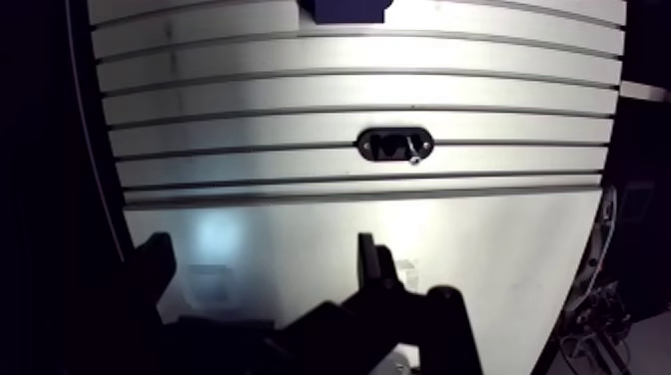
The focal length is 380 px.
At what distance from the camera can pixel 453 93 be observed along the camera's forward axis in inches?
18.99

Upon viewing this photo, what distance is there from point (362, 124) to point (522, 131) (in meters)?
0.24

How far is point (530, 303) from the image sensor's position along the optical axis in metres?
0.65

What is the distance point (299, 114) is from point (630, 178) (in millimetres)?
2033

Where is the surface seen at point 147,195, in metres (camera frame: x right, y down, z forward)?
(-0.281, -0.003, 0.536)

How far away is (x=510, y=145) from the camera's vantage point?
0.52 m

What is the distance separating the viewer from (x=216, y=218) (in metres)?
0.54

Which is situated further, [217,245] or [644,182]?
[644,182]

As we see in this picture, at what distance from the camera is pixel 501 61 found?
0.46m

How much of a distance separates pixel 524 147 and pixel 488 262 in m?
0.20

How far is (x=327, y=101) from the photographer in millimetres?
485

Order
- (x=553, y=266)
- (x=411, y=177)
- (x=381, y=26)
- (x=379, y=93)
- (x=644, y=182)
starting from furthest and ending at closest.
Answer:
(x=644, y=182) > (x=553, y=266) > (x=411, y=177) > (x=379, y=93) > (x=381, y=26)

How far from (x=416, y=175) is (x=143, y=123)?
0.40 meters

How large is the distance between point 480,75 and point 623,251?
2164 mm

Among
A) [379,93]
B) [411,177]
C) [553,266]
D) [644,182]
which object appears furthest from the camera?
[644,182]

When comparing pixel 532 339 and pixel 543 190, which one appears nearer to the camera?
pixel 543 190

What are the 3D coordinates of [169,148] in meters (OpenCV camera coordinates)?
(-0.229, -0.071, 0.504)

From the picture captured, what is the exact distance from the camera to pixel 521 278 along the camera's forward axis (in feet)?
2.03

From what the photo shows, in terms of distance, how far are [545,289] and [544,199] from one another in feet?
0.67

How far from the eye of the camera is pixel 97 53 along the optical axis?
433 mm

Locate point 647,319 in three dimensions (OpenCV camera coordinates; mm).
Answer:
(2458, 949, 2108)

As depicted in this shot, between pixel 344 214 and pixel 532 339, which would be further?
pixel 532 339

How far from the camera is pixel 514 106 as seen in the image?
0.49m
